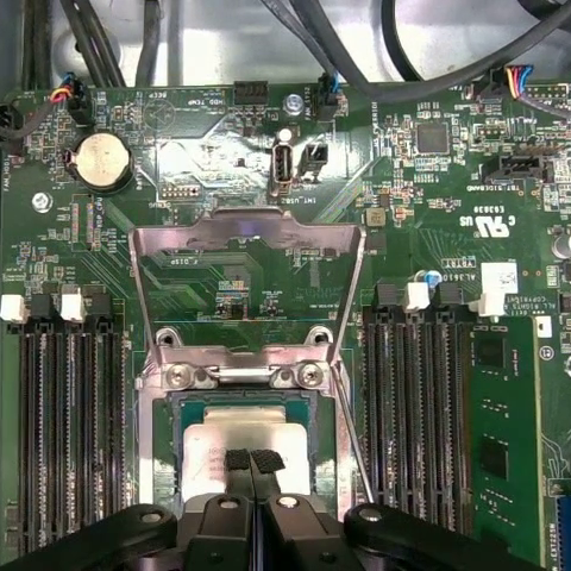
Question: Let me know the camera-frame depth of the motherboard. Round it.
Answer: roughly 17 centimeters

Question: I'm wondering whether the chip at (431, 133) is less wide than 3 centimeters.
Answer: yes

